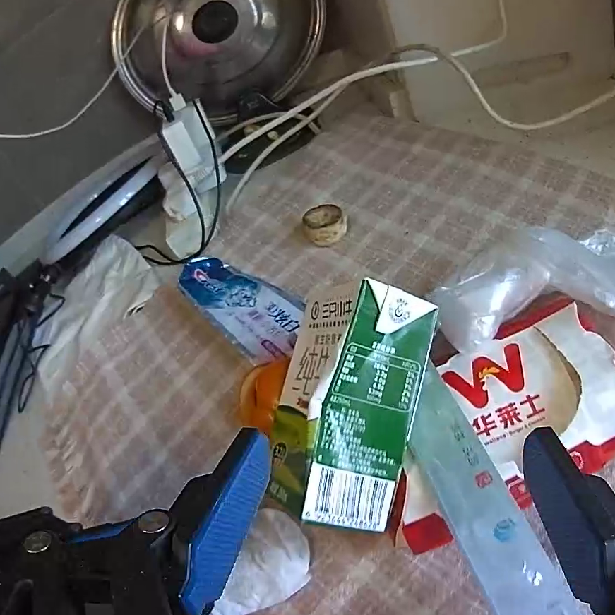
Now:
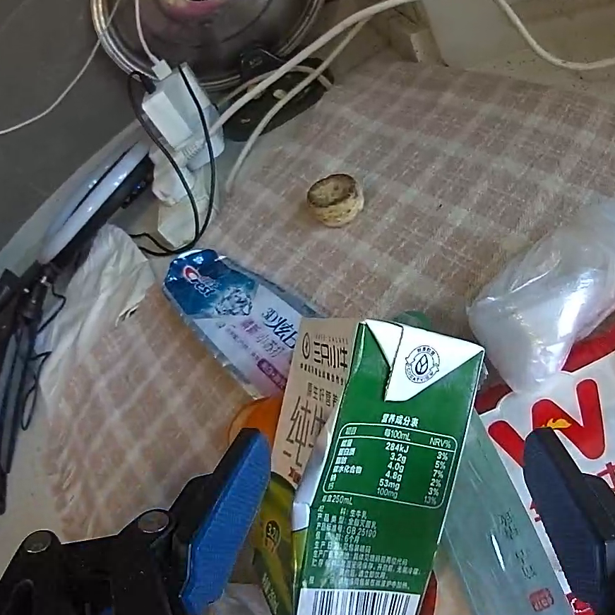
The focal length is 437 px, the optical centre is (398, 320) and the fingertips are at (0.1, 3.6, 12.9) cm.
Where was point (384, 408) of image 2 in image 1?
[374, 337]
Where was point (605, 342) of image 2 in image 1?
[525, 321]
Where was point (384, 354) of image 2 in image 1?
[376, 301]
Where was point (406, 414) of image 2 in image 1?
[387, 344]
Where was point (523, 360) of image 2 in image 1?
[465, 328]
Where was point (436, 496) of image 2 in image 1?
[406, 403]
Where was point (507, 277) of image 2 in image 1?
[456, 278]
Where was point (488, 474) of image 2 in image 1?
[443, 400]
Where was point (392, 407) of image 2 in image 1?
[379, 337]
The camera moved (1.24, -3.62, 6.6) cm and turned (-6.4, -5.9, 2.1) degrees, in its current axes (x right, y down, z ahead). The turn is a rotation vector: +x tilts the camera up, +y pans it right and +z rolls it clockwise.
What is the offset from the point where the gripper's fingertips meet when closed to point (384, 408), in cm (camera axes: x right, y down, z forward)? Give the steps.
Same point in image 1: (374, 337)
Lens distortion: small
With the camera's turn undone = (374, 337) rotated by (6.4, 5.9, -2.1) degrees = (419, 288)
Disparity in y = 288 - 408 = -120 px
Pixels from centre = 288 - 320 = -32 px
Depth = (focal length · move down - pixels from centre · move ahead) / disparity = (437 · (-3.62) - (-32) · 6.6) / (-120) = (-1581.94 - (-211.2)) / (-120) = -1370.74 / (-120) = 11.4 cm
Right of the camera = (x - centre x) · depth / focal length = (384 - 398) · 11.4 / 437 = -0.4 cm
Down from the camera = (y - centre y) · depth / focal length = (408 - 320) · 11.4 / 437 = 2.3 cm
Offset = (right, down, depth) - fingertips = (-0.4, 2.3, 11.4) - (0.1, 3.6, 12.9) = (-0.5, -1.3, -1.5) cm
Is that point where the fingertips would close? maybe
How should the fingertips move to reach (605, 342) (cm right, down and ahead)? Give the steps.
Same point in image 1: (525, 321)
Lens distortion: large, but it mostly cancels out here
With the camera's turn undone = (525, 321) rotated by (6.4, 5.9, -2.1) degrees = (576, 265)
Disparity in y = 265 - 342 = -77 px
Pixels from centre = 265 - 320 = -55 px
Depth = (focal length · move down - pixels from centre · move ahead) / disparity = (437 · (-3.62) - (-55) · 6.6) / (-77) = (-1581.94 - (-363)) / (-77) = -1218.94 / (-77) = 15.8 cm
Right of the camera ≈ 8.2 cm
Down from the camera ≈ 0.9 cm
Offset = (right, down, depth) - fingertips = (8.2, 0.9, 15.8) - (0.1, 3.6, 12.9) = (8.1, -2.7, 2.9) cm
Is that point where the fingertips would close? no
